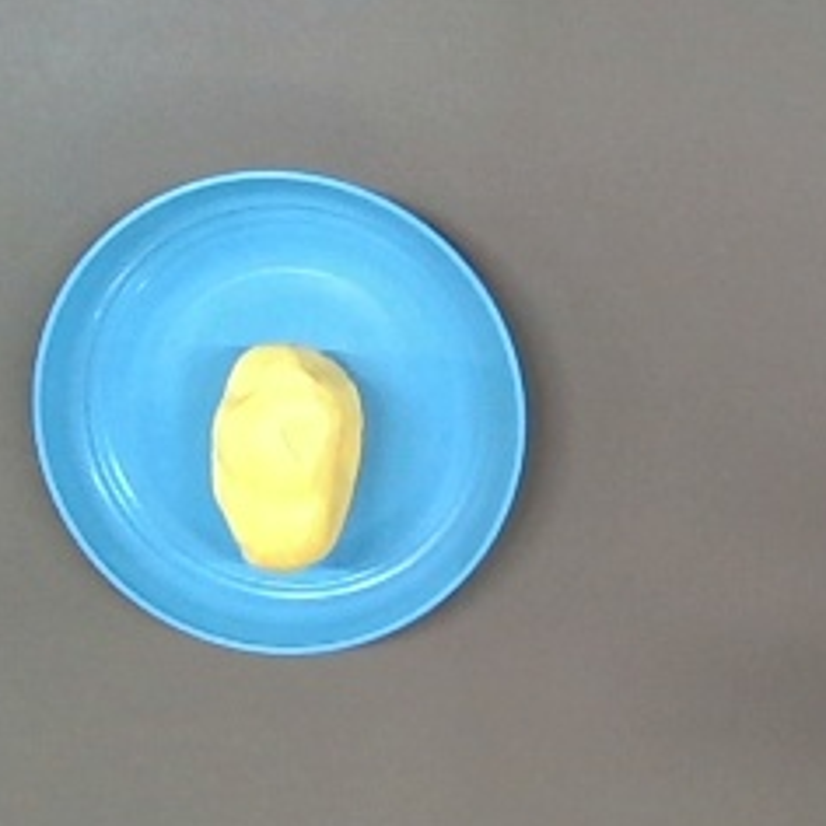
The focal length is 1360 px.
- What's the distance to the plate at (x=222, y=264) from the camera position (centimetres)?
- Roughly 55.2 centimetres.
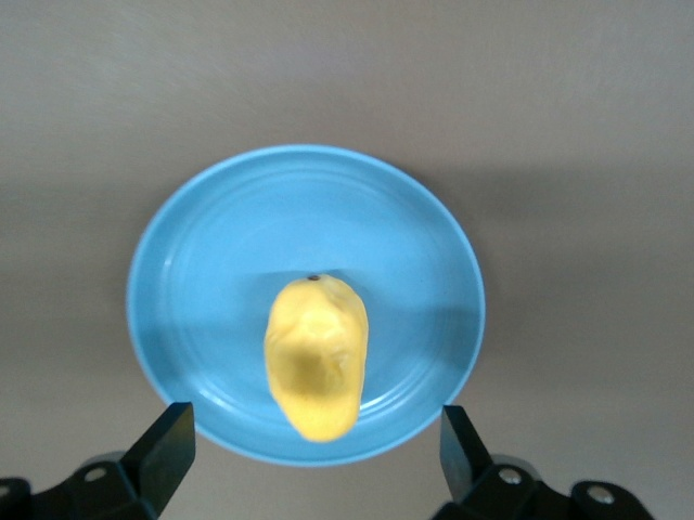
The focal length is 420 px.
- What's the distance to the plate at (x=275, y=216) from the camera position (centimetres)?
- Roughly 23.5 centimetres.
